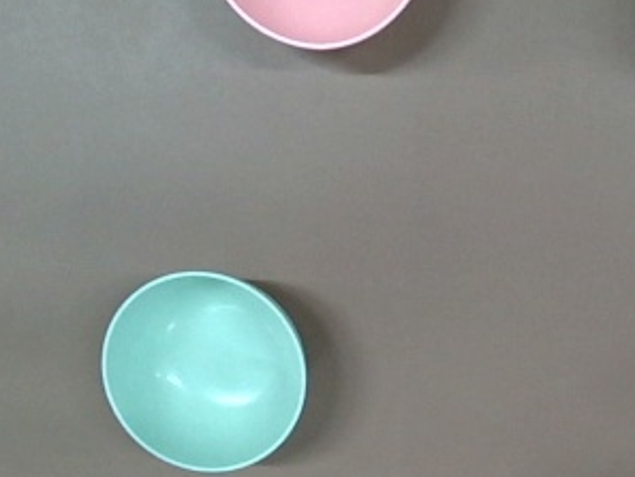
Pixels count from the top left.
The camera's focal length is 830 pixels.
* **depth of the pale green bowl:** 60.2cm.
